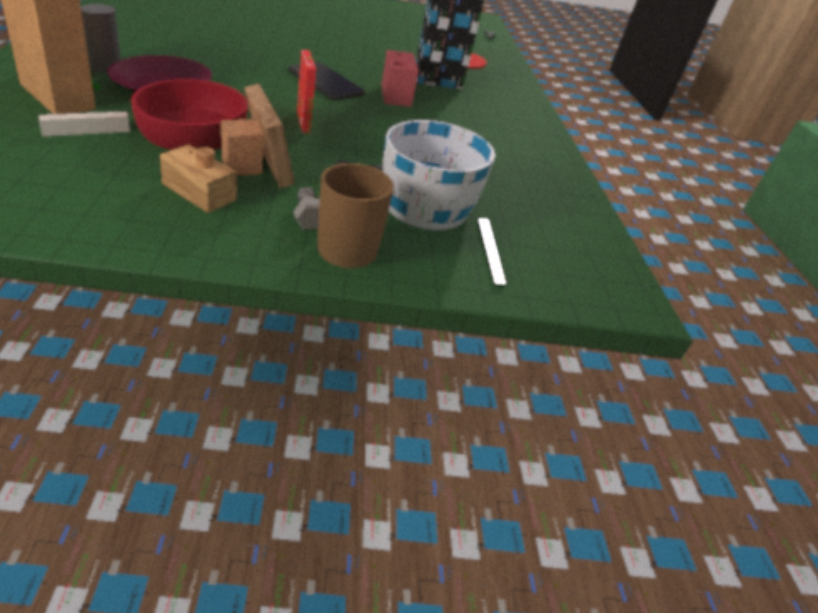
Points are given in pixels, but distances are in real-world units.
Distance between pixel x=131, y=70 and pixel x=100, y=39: 5.8 centimeters
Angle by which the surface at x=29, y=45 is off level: 90°
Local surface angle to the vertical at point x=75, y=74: 0°
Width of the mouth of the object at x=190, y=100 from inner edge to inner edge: 13.5 centimeters
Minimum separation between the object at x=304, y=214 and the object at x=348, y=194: 0.8 centimeters
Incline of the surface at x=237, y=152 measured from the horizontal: 90°
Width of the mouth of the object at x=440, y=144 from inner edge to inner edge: 11.5 centimeters
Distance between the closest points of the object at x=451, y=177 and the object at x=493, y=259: 1.3 centimeters
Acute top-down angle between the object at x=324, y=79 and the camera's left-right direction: 49°
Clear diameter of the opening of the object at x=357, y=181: 6.4 centimeters
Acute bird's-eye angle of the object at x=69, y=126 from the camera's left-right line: 26°
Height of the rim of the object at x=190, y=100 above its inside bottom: 3.8 centimeters
